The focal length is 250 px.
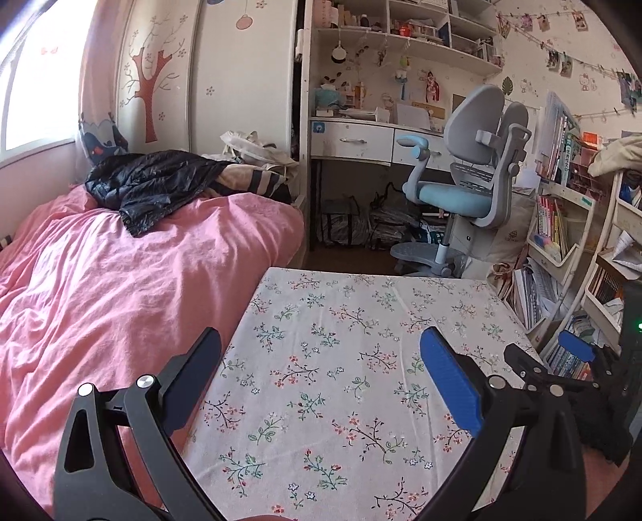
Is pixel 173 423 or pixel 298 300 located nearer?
pixel 173 423

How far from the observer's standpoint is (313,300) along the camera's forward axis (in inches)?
16.55

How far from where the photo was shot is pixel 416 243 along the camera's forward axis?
4.241ft

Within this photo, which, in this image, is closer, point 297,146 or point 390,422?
point 390,422

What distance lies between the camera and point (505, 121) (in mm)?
578

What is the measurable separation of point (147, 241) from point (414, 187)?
2.831 feet

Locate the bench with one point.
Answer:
(361,320)

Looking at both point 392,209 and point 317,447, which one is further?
point 392,209

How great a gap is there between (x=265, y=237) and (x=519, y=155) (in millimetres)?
858

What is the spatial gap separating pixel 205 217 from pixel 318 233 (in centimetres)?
101.4

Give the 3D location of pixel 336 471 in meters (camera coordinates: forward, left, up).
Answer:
(0.175, -0.016, -0.204)

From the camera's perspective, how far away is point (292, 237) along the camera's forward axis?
67.3 cm

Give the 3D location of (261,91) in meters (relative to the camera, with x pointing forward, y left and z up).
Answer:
(0.984, 0.286, 0.836)

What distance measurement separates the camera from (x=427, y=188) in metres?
0.84

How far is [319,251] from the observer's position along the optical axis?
61.16 inches

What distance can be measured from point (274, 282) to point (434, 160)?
1.11 meters

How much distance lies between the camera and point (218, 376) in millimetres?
266

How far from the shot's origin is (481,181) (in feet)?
2.33
